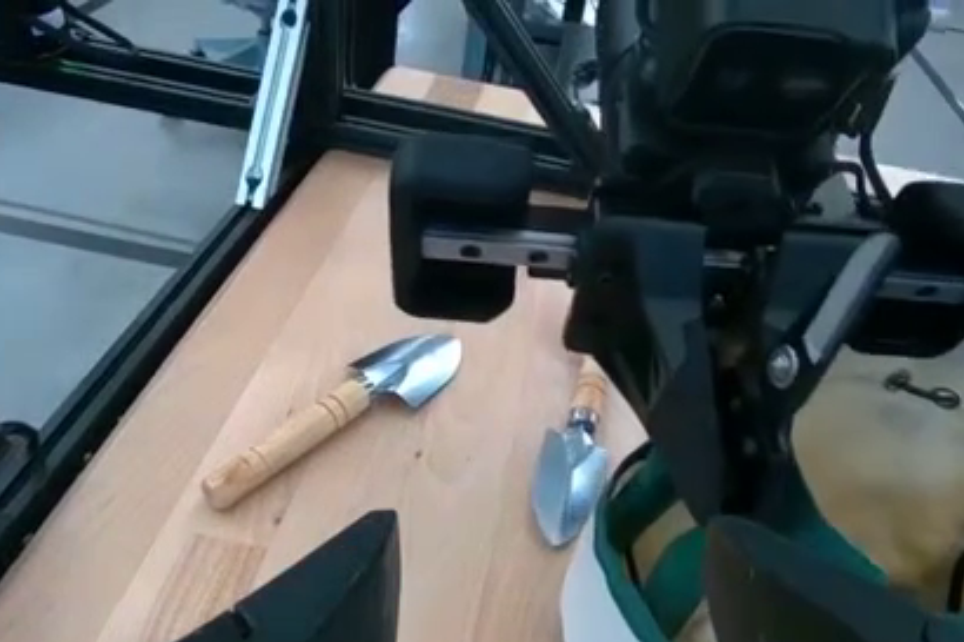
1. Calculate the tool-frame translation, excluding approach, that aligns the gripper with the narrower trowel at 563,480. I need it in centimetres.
right: 2.4cm / down: 10.1cm
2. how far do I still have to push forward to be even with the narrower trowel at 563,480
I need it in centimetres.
23.7cm
